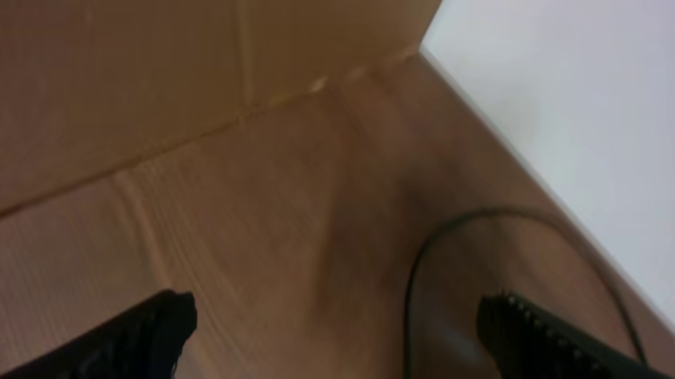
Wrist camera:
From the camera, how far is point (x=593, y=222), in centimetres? 33.5 cm
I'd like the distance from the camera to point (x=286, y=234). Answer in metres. 0.280 m
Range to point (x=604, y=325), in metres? 0.302 m
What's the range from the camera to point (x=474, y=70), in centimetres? 36.8 cm
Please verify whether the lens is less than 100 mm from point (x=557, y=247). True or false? false
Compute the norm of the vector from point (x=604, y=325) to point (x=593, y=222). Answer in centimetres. 9.6 cm
